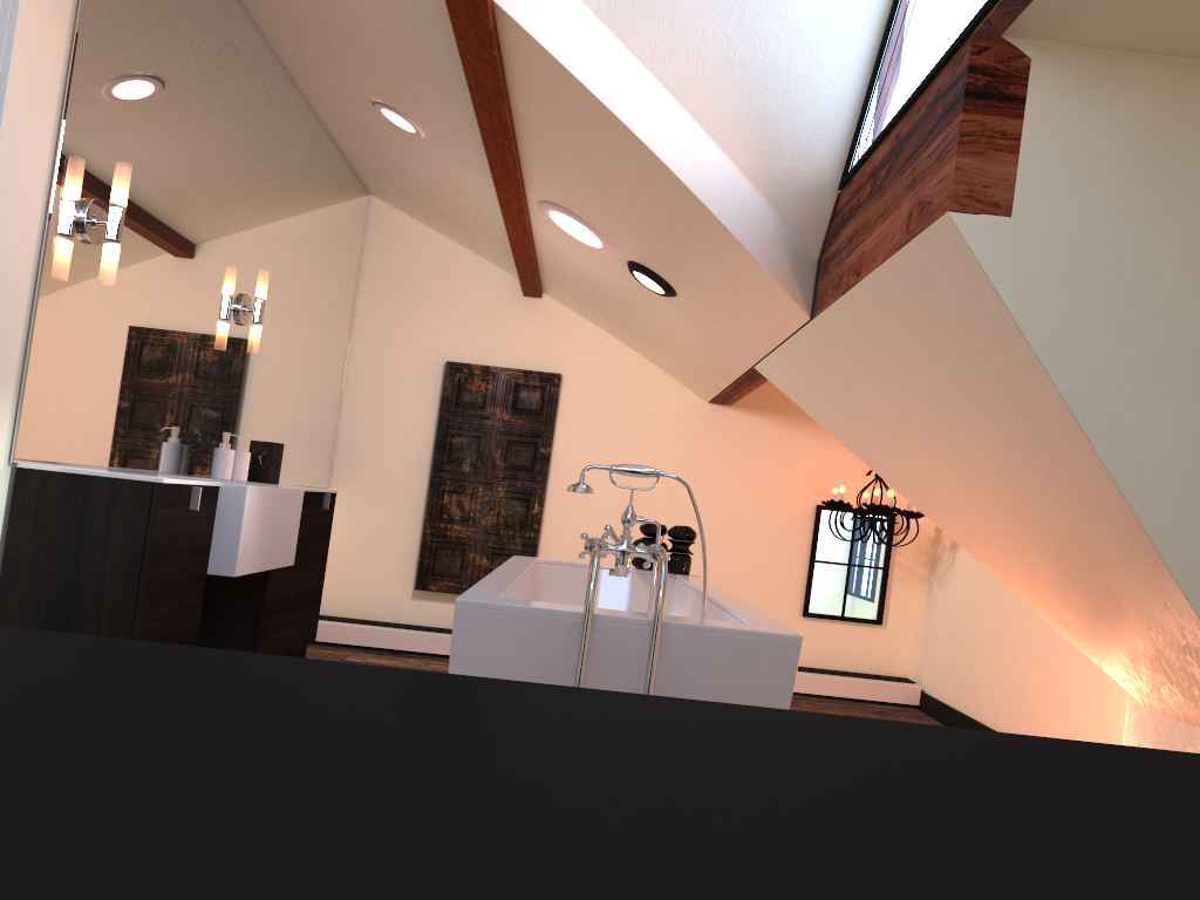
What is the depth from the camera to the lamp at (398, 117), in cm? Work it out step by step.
Edges: (373, 102), (422, 136)
Physical size parallel to the image plane ≈ 22.7 cm
Apparent size = √((422 − 373)² + (136 − 102)²) = 60 px
Focal length ≈ 1040 px
Distance = focal length × physical size ÷ apparent size = 1040 × 22.7 ÷ 60 = 393.5 cm
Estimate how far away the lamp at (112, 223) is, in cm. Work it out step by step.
Edges: (123, 162), (104, 285)
Physical size parallel to the image plane ≈ 33.3 cm
Apparent size = √((123 − 104)² + (285 − 162)²) = 124 px
Distance = focal length × physical size ÷ apparent size = 1040 × 33.3 ÷ 124 = 279.3 cm
